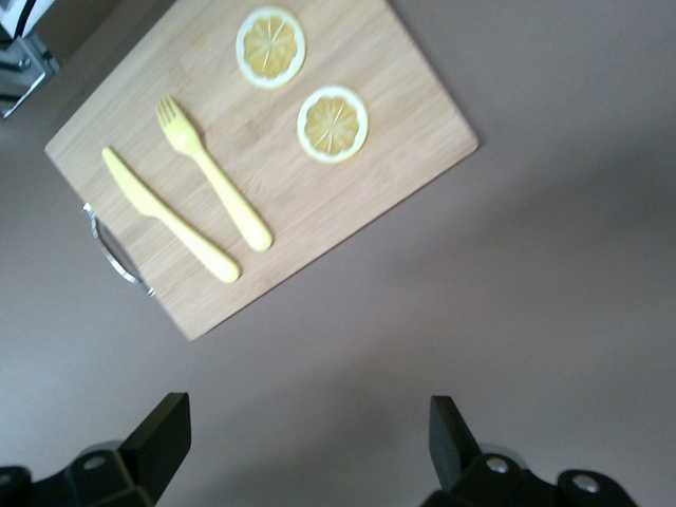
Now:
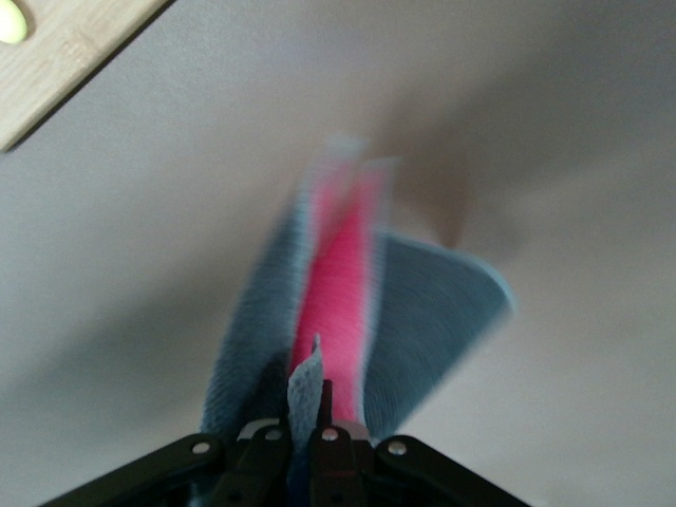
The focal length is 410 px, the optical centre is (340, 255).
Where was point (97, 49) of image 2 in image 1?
[271, 285]
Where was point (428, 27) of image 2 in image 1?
[467, 279]
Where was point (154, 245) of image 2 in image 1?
[279, 400]
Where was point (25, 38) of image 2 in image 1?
[237, 279]
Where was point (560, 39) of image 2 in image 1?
[558, 287]
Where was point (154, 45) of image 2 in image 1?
[301, 282]
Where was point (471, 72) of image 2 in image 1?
[499, 304]
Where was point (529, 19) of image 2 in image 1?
[534, 276]
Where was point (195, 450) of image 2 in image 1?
on the gripper
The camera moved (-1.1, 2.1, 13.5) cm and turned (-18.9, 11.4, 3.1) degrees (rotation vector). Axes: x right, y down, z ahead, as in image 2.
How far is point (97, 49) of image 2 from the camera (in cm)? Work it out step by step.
Match in image 1: (271, 285)
Lens distortion: small
Without the rotation = (271, 285) rotated by (18.9, -11.4, -3.1) degrees = (177, 151)
Parallax in y = 151 - 49 = 102 px
Pixels from centre = 151 - 255 = -104 px
Depth = (focal length × move down - pixels from centre × move ahead) / parallax = (410 × 2.1 - (-104) × 13.5) / 102 = (861 - (-1404)) / 102 = 2265 / 102 = 22.2 cm
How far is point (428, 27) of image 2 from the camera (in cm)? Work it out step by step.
Match in image 1: (467, 279)
Lens distortion: small
Without the rotation = (467, 279) rotated by (18.9, -11.4, -3.1) degrees = (382, 138)
Parallax in y = 138 - 27 = 111 px
Pixels from centre = 138 - 255 = -117 px
Depth = (focal length × move down - pixels from centre × move ahead) / parallax = (410 × 2.1 - (-117) × 13.5) / 111 = (861 - (-1579.5)) / 111 = 2440.5 / 111 = 22.0 cm
